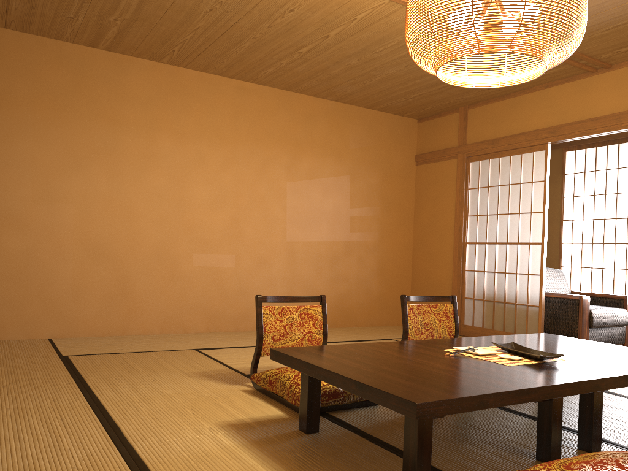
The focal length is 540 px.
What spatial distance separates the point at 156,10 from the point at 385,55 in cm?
186

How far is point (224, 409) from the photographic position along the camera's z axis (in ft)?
8.94

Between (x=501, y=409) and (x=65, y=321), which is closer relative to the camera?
(x=501, y=409)

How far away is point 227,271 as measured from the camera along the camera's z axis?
211 inches

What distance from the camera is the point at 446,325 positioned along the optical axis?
3928 millimetres

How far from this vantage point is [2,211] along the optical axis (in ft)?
14.3

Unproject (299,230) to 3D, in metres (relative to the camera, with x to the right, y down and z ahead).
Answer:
(-0.15, -0.17, 5.78)

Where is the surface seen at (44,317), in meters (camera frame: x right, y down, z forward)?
(-2.24, 0.59, 4.52)

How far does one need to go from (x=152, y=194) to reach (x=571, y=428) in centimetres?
384

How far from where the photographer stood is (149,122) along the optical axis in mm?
4954

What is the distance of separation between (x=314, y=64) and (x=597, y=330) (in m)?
3.65

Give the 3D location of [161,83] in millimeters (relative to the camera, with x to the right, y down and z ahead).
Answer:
(-1404, -1499, 5009)

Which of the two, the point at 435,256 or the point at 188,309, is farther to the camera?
the point at 435,256

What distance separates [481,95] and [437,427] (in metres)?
3.99

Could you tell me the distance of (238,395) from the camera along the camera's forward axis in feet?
9.85

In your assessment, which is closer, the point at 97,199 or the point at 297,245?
the point at 97,199

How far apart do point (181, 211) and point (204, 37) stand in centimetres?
159

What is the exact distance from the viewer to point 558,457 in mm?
2190

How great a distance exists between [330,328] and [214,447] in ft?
12.5

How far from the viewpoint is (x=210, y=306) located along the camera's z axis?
5272mm

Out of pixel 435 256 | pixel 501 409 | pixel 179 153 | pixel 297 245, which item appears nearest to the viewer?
pixel 501 409

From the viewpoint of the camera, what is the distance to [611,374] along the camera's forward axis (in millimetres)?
2247

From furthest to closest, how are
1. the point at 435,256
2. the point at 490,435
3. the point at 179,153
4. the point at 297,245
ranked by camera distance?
the point at 435,256, the point at 297,245, the point at 179,153, the point at 490,435
